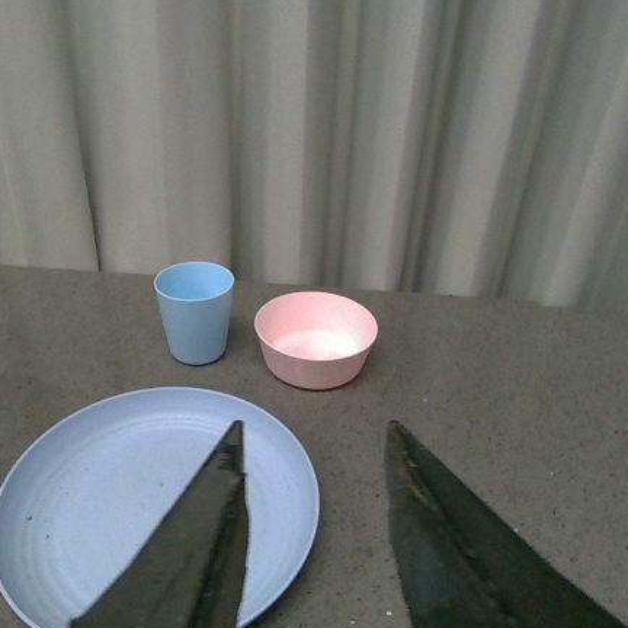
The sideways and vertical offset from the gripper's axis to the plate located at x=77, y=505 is 0.136 m left and 0.263 m down.
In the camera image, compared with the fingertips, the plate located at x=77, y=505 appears lower.
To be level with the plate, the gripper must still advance 0.211 m.
